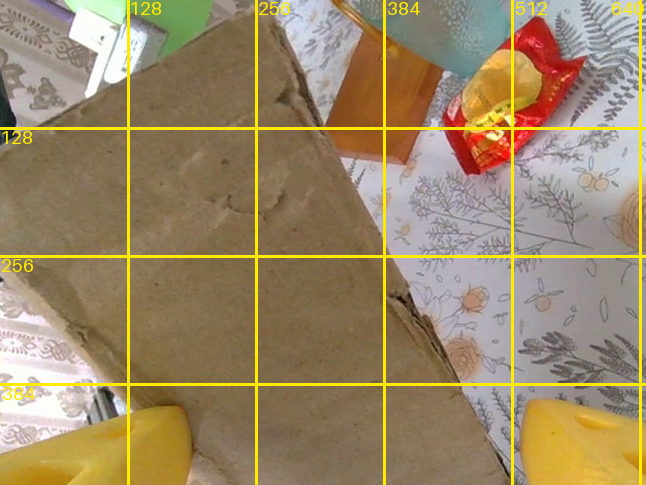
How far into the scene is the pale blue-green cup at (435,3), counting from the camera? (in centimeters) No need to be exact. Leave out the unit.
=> 31
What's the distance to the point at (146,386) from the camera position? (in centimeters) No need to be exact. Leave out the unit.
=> 9
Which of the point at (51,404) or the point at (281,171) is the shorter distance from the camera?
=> point at (281,171)
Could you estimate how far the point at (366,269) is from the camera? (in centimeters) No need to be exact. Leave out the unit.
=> 9
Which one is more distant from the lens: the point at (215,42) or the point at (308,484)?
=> point at (308,484)
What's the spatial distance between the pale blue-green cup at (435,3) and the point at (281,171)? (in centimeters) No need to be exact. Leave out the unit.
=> 29
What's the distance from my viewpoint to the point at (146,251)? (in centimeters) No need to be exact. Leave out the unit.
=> 8
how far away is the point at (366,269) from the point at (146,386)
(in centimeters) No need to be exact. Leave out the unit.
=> 5
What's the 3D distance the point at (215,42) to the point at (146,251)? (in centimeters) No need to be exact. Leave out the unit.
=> 4
